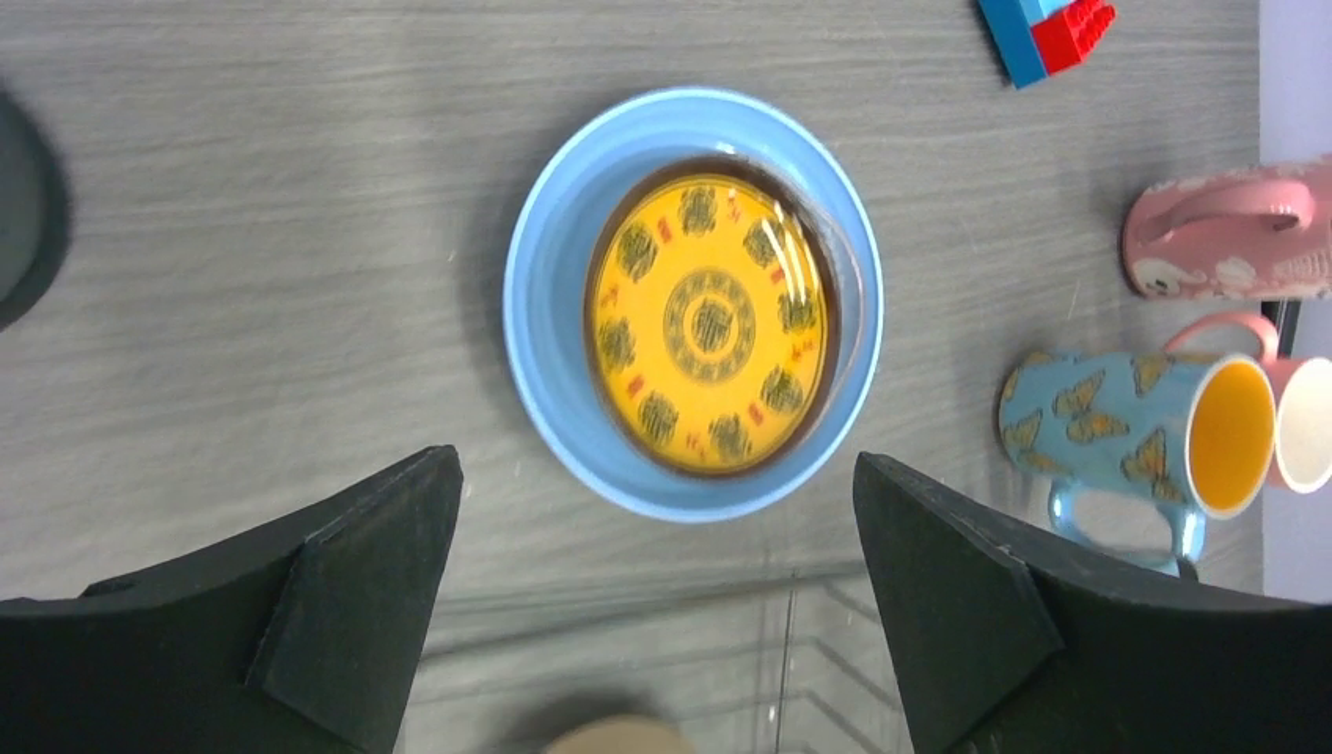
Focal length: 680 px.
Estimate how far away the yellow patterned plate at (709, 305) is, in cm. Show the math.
Real size ≈ 14.8 cm
Opposite edges: (711, 157), (711, 475)
Size in the image = 475 - 157 = 318 px
Depth = focal length · real size / size in the image = 680 · 14.8 / 318 = 31.6 cm
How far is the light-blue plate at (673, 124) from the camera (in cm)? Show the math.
Real size ≈ 19.8 cm
Opposite edges: (693, 88), (693, 522)
Size in the image = 522 - 88 = 434 px
Depth = focal length · real size / size in the image = 680 · 19.8 / 434 = 31.0 cm
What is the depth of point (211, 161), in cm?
25.4
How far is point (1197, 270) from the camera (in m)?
0.440
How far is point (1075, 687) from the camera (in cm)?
6.9
